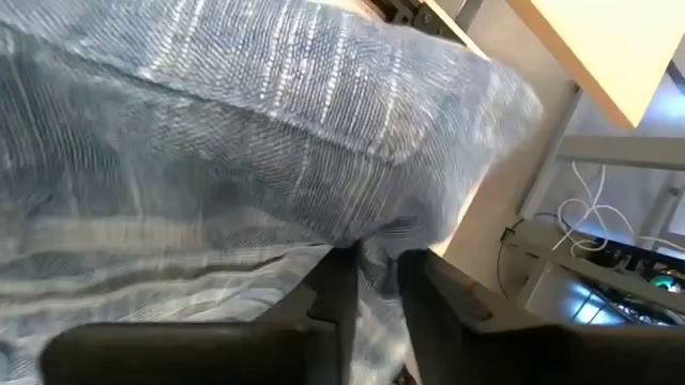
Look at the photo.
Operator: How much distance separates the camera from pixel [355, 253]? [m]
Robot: 0.096 m
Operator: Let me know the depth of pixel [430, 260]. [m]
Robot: 0.085 m
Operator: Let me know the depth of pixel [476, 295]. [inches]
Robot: 2.7 in
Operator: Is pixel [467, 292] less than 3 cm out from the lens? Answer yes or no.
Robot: no
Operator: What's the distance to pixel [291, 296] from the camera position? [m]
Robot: 0.067 m
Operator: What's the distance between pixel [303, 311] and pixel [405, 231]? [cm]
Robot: 4.2 cm
